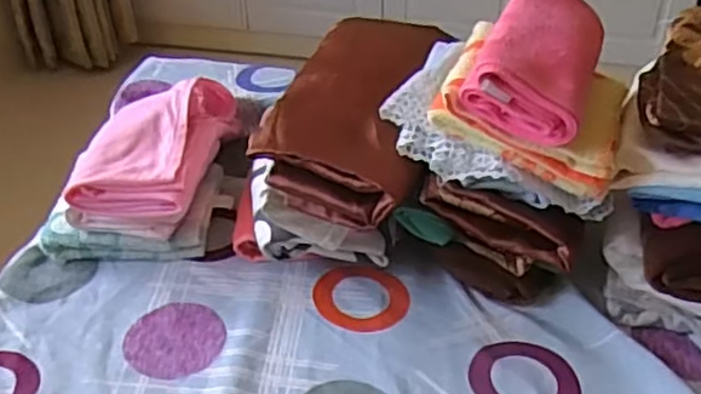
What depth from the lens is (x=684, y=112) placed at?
1.886 ft

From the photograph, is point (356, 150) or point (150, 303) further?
point (150, 303)

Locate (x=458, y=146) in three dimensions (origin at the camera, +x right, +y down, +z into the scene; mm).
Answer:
(93, -44, 634)

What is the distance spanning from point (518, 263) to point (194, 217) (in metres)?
0.336

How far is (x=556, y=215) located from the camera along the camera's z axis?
0.652 metres

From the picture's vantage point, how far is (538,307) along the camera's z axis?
2.312 feet

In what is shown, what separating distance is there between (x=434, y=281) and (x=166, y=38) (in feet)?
4.361

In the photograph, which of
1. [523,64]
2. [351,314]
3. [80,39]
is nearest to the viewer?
[523,64]

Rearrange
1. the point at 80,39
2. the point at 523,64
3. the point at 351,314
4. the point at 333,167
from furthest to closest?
1. the point at 80,39
2. the point at 351,314
3. the point at 333,167
4. the point at 523,64

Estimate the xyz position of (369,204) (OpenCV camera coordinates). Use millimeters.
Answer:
(17, 6, 652)

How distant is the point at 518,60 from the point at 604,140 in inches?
4.27

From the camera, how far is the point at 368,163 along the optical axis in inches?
25.27

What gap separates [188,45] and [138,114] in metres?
1.122

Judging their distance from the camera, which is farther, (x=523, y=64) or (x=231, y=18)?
(x=231, y=18)

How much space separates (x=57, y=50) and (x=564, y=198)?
1.529 m

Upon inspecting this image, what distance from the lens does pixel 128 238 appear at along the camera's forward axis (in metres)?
0.774

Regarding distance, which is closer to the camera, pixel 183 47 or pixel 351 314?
pixel 351 314

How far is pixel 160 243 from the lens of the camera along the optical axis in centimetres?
77.1

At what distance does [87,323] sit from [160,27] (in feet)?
4.186

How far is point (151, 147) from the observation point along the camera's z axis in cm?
76.2

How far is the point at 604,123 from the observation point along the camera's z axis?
63.1cm

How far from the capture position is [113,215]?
74.0cm

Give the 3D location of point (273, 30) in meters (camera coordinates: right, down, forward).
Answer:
(-0.193, -0.414, 1.848)
